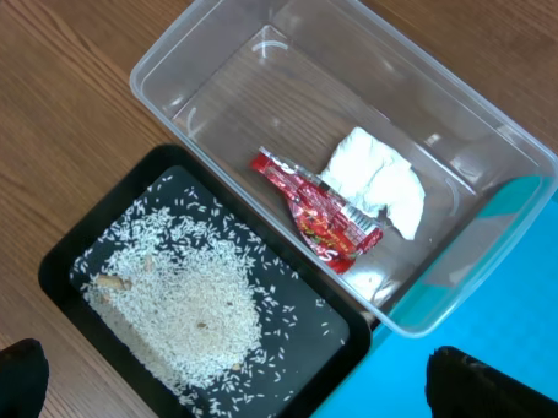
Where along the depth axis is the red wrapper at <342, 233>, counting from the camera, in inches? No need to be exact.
14

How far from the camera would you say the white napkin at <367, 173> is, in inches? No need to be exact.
15

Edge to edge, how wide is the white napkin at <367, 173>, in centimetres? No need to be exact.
6

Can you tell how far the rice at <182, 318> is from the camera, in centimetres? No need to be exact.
40

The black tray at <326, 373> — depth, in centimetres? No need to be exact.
38

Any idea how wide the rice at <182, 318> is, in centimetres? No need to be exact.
19

